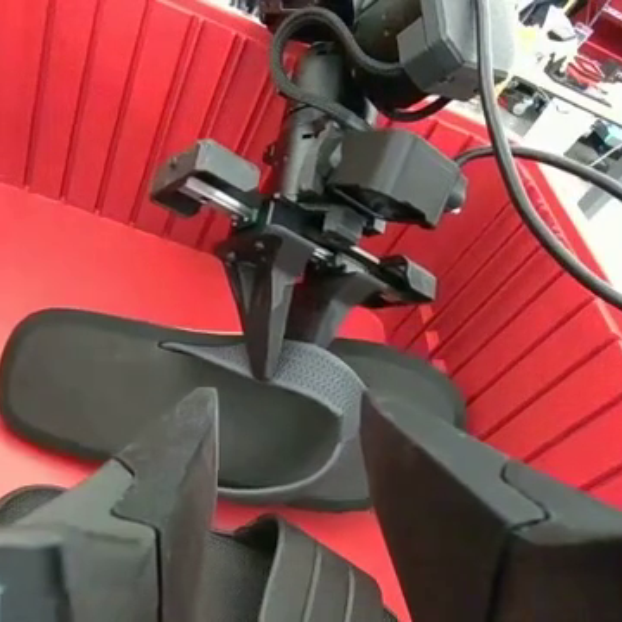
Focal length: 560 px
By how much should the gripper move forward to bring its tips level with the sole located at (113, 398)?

About 190 mm.

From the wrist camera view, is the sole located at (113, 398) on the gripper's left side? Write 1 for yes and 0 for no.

1

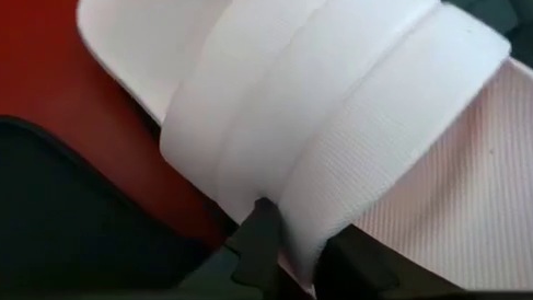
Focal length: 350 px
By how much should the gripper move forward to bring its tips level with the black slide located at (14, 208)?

About 70 mm.

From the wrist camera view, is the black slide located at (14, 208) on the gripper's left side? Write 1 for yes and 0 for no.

1

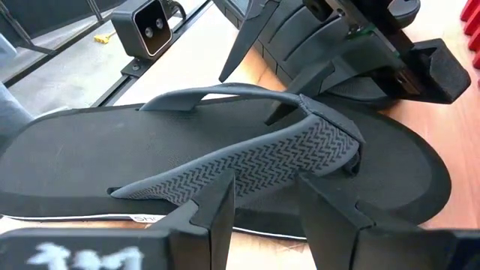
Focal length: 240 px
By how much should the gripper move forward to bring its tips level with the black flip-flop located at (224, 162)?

About 11 mm.

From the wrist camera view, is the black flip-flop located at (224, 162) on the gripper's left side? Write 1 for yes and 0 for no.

1

